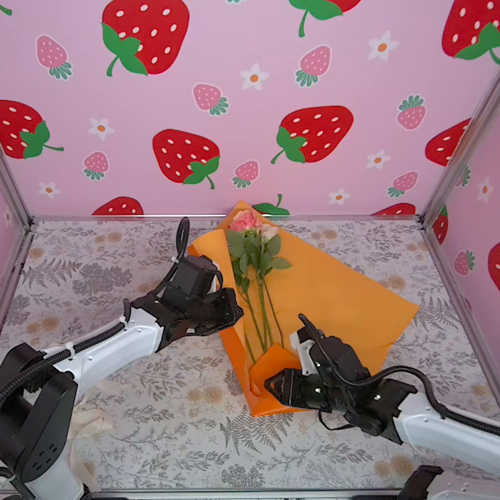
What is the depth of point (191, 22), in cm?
87.4
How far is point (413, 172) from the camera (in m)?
1.16
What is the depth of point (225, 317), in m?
0.77
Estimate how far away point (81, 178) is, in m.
1.17
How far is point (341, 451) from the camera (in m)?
0.83
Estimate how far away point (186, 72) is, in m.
0.95
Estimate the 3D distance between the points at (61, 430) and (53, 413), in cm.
4.2
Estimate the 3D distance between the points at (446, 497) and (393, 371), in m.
0.18
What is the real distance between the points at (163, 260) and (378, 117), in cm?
65.5
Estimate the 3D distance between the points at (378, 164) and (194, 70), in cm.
55.2
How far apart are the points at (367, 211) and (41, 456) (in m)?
1.12
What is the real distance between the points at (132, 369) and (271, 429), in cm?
32.3
